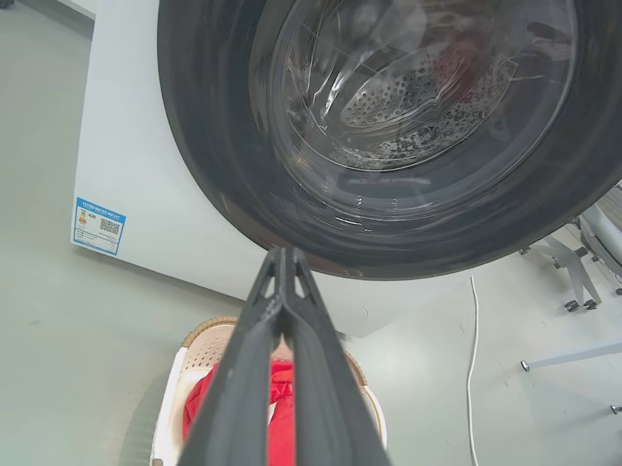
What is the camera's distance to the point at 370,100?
0.37m

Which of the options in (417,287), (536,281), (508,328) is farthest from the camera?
(536,281)

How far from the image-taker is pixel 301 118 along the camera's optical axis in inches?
14.17

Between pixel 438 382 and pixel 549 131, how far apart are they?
684 millimetres

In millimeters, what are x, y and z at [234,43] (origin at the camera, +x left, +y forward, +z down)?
(65, 264, -164)

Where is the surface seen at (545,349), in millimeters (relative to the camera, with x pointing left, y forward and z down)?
(-852, 1231, 425)

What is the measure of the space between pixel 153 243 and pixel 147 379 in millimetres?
206

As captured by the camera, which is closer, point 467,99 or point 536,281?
point 467,99

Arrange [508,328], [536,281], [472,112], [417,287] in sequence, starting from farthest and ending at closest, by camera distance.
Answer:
[536,281] → [508,328] → [417,287] → [472,112]

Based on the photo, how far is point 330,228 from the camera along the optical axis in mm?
419

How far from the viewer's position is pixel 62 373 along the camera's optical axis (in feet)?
1.31

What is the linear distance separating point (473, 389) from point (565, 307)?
3.356 ft

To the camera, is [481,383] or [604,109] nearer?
[604,109]

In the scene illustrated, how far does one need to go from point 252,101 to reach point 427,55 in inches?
7.31

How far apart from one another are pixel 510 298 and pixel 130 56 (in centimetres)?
147.8

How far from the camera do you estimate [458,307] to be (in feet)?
3.57

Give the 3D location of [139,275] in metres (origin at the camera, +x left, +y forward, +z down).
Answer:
(0.306, 0.541, 0.077)

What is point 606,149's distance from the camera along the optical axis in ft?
1.10

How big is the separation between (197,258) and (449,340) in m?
0.79

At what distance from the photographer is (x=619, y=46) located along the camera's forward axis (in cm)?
27.3

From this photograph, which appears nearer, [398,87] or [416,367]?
[398,87]

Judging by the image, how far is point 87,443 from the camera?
1.231 feet

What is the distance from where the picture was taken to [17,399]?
0.36 m
